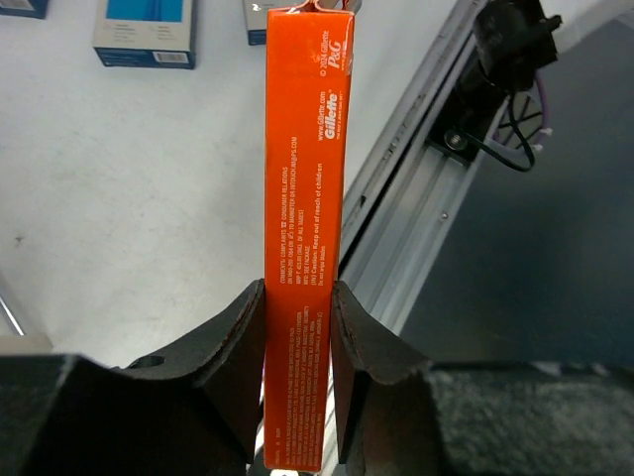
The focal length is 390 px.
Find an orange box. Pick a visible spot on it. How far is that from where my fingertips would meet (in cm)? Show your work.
Where the fingertips would meet: at (301, 287), depth: about 14.9 cm
Orange box: at (309, 50), depth: about 10.9 cm
Forward = object depth - fingertip depth = 10.9 - 14.9 = -4.0 cm
Right of the fingertips: about 0.3 cm
Down from the fingertips: about -7.1 cm
Total distance = sqrt(forward^2 + right^2 + down^2) = sqrt((-4.0)^2 + 0.3^2 + (-7.1)^2) = 8.2 cm
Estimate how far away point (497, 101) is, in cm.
48.3
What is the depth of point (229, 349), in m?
0.083
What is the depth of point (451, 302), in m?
0.457
